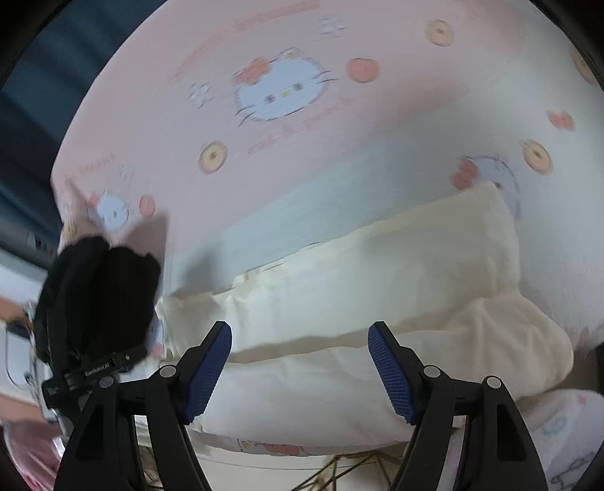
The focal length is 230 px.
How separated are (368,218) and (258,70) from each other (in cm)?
34.0

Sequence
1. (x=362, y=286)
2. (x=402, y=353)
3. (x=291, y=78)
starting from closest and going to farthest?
1. (x=402, y=353)
2. (x=362, y=286)
3. (x=291, y=78)

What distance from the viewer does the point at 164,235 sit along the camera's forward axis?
1.454ft

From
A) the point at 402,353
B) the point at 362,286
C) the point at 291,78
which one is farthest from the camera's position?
the point at 291,78

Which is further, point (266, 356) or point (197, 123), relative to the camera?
point (197, 123)

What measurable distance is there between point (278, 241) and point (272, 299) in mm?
80

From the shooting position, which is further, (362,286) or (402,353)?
(362,286)

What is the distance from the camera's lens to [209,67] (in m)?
0.315

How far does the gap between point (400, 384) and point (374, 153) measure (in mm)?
287

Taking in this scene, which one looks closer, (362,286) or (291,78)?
(362,286)

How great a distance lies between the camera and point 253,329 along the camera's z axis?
0.886ft

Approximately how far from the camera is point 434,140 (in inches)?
9.75

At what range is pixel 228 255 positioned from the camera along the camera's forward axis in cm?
34.2

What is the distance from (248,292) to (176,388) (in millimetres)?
226

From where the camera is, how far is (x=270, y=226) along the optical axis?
322mm

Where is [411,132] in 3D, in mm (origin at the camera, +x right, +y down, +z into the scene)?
(152, -173, 265)

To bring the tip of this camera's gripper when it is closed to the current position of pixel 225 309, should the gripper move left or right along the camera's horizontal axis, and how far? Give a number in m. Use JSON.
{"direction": "left", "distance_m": 0.106}

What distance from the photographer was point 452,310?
0.586ft

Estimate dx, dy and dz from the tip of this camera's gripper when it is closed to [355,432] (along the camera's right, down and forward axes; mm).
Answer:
(45, 116, 27)

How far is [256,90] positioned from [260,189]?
0.665 ft

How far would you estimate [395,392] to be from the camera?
78 mm

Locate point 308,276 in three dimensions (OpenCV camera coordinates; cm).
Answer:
(0.7, 2.2, 26.5)

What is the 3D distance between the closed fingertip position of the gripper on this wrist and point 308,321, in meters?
0.121

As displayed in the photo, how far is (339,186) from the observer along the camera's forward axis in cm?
29.0

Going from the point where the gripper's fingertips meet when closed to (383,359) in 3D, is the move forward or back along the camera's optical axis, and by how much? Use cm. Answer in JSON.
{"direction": "back", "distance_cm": 3.4}

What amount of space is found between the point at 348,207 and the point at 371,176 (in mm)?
52

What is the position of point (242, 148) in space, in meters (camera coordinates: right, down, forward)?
(-0.109, -0.195, 0.379)
